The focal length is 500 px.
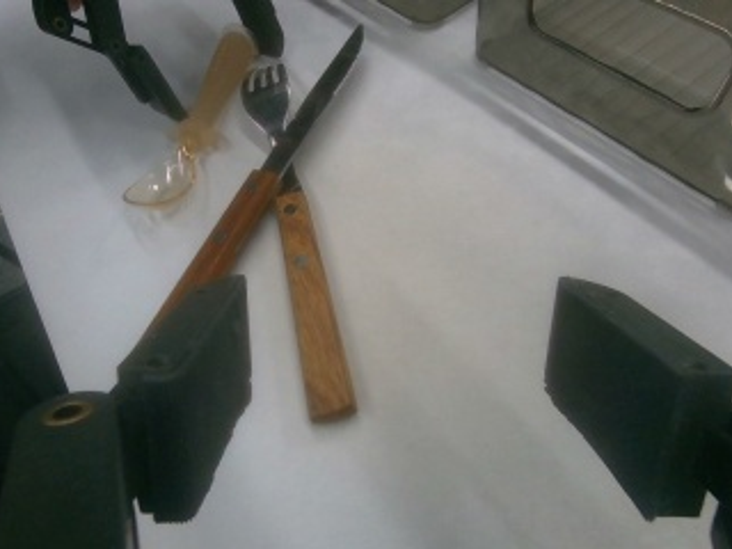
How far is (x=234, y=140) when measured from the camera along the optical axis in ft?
0.812

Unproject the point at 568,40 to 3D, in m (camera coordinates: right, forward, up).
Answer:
(0.082, 0.203, 0.096)

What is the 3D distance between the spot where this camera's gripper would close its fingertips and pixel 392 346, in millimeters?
72

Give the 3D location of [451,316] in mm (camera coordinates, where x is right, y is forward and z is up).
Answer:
(32, 185, -16)

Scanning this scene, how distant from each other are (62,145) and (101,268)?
93 millimetres

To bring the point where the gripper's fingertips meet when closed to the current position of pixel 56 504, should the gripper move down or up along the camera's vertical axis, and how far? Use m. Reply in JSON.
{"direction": "down", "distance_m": 0.017}

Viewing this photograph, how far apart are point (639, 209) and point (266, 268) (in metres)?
0.152

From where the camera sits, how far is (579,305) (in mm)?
89

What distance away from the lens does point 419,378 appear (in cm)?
17.5

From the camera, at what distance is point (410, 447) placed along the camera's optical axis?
163 mm

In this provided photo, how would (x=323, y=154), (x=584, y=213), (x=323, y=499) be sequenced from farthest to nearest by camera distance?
(x=323, y=154) > (x=584, y=213) > (x=323, y=499)

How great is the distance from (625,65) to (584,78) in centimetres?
2.0

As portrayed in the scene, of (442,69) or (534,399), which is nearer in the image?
(534,399)

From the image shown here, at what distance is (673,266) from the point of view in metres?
0.186

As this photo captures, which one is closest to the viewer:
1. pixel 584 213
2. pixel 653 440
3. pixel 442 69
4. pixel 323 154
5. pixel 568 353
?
pixel 653 440

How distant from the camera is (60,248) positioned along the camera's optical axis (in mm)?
226

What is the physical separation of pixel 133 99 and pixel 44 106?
0.056 meters

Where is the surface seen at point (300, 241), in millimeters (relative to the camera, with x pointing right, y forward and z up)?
(-26, 197, 13)

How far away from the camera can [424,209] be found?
0.212 meters

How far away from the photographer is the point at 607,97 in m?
0.205

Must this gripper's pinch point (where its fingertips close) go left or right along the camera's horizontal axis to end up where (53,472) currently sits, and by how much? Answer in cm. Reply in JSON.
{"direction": "left", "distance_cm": 4.1}

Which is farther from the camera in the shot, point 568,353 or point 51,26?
point 51,26

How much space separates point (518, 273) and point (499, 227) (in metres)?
0.022

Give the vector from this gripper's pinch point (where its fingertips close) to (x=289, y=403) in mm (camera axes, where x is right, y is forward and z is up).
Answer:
(-33, 63, -39)

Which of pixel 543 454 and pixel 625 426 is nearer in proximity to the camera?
pixel 625 426

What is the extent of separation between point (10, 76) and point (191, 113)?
144 mm

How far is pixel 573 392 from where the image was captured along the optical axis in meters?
0.093
